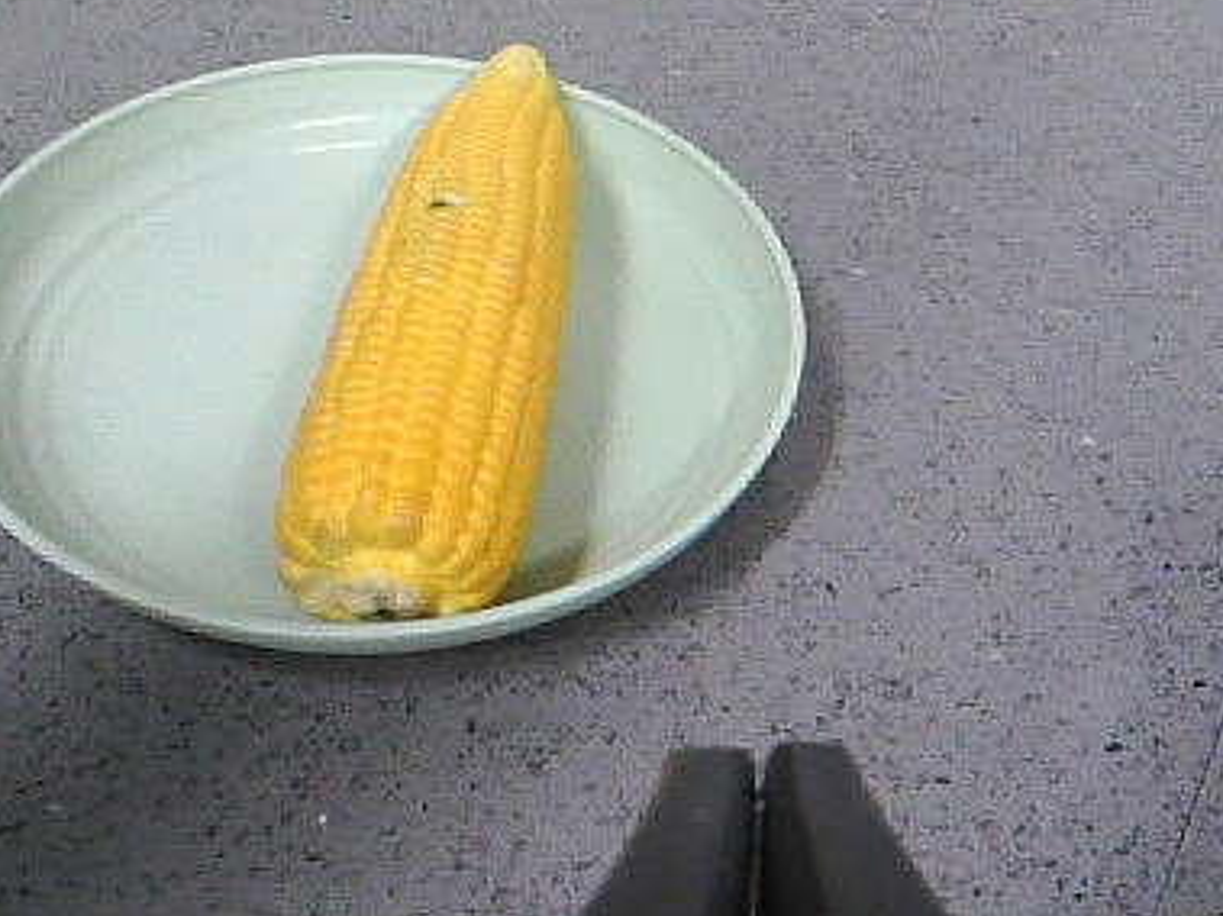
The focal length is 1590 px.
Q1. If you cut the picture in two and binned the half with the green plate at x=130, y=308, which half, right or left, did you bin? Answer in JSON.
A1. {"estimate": "left"}

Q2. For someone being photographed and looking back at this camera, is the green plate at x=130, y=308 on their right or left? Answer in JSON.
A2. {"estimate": "right"}

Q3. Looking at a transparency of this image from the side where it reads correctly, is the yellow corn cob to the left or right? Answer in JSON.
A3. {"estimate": "left"}

